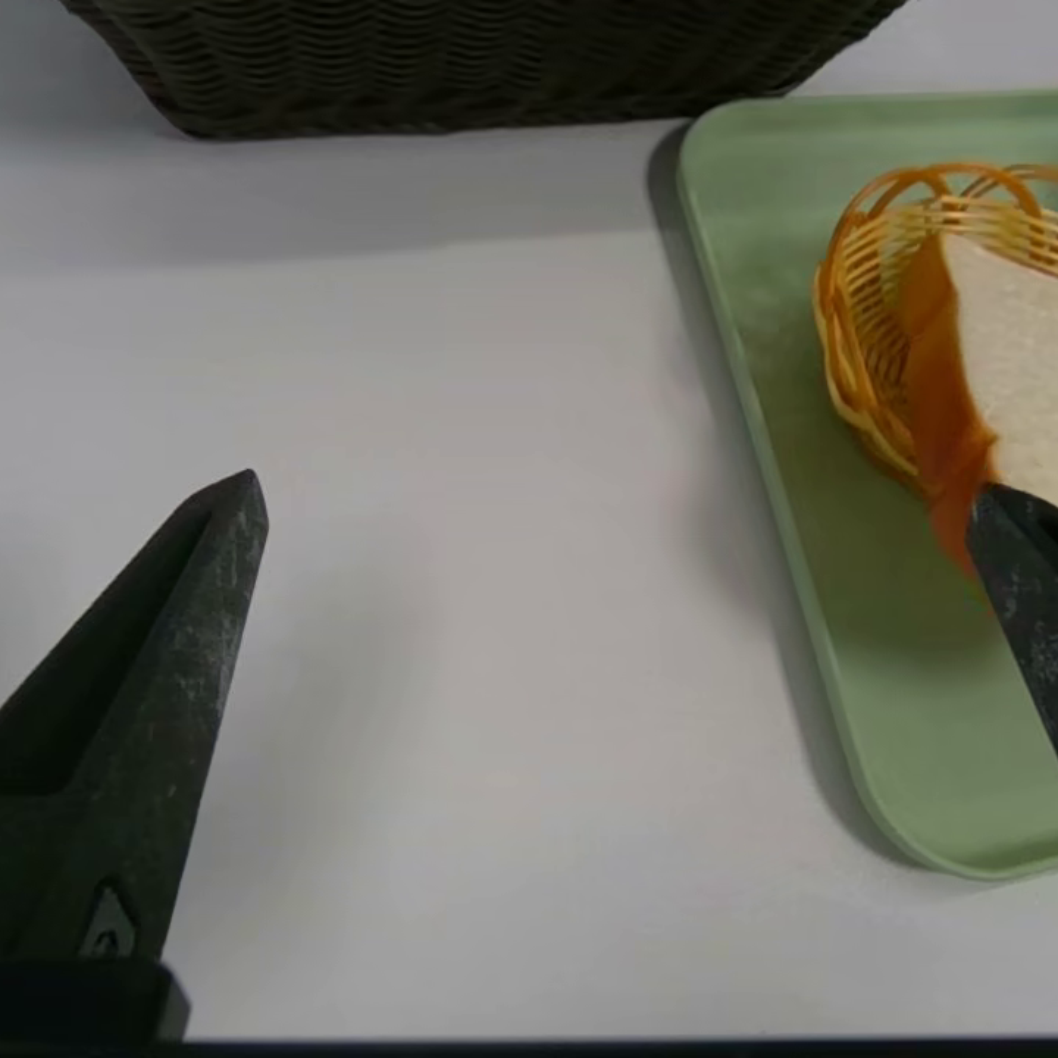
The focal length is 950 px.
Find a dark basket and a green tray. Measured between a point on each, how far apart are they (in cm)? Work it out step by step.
Dark basket: pixel (256, 68), depth ≈ 27.2 cm
Green tray: pixel (935, 717), depth ≈ 27.0 cm
Difference in the image plane ≈ 27.1 cm
Depth difference = 27.2 - 27.0 = 0.2 cm
Distance = √(difference in the image plane² + depth difference²) = √(27.1² + 0.2²) = 27.1 cm
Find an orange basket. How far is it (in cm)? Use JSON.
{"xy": [969, 200], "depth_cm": 27.9}
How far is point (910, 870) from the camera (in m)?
0.26
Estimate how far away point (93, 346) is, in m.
0.28
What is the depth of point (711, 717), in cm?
26.3
